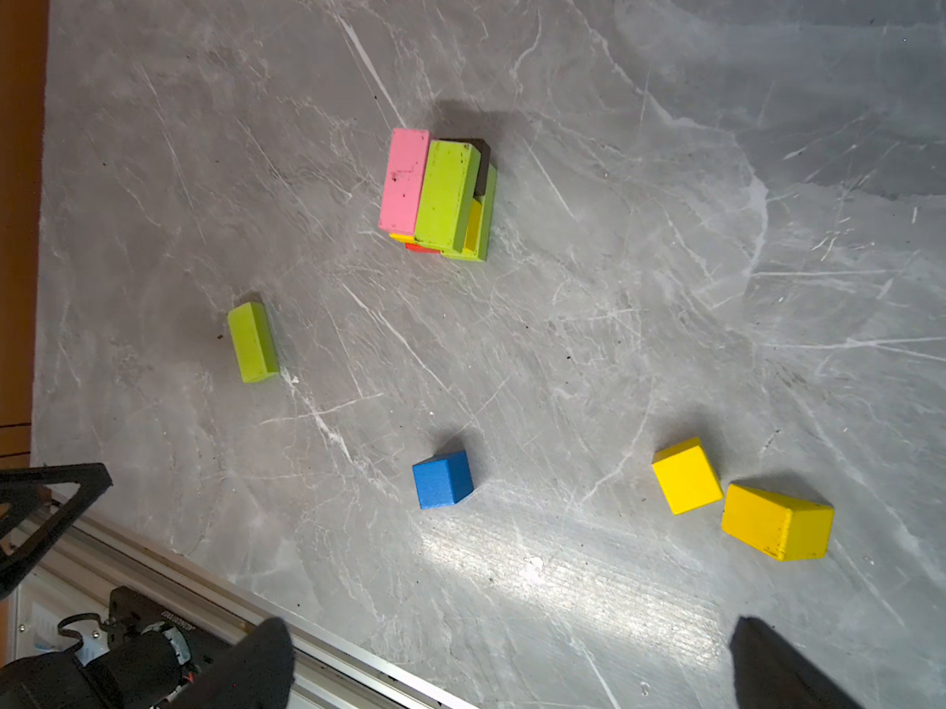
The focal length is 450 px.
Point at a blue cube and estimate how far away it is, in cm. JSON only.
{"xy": [442, 476], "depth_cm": 30.9}
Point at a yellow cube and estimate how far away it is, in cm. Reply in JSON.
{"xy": [779, 524], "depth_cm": 24.2}
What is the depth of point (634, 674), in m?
0.299
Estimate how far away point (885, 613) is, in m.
0.248
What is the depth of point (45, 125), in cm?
49.9
